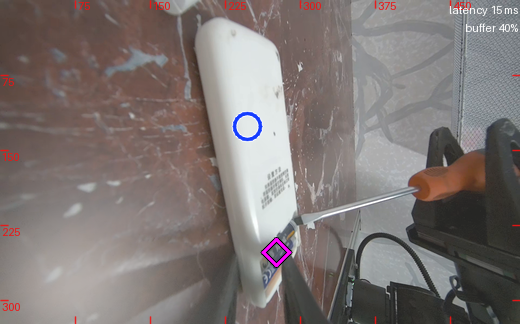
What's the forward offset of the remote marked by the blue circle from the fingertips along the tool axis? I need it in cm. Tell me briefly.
1.6 cm or so.
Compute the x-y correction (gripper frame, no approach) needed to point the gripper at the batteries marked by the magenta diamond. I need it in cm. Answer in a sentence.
1.1 cm to the right and 0.0 cm up should do it.
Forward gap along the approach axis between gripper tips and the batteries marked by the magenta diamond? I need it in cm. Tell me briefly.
Looks like 0.7 cm.
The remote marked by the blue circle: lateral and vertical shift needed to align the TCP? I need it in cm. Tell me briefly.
Adjust 0.4 cm to the left and 6.5 cm up.
